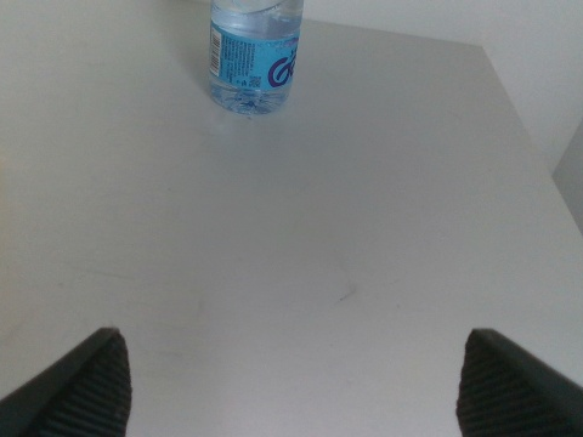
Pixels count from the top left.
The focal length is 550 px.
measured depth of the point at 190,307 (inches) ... 10.7
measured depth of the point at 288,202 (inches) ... 13.9
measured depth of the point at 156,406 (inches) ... 9.0
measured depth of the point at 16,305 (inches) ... 10.1
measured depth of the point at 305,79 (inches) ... 19.6
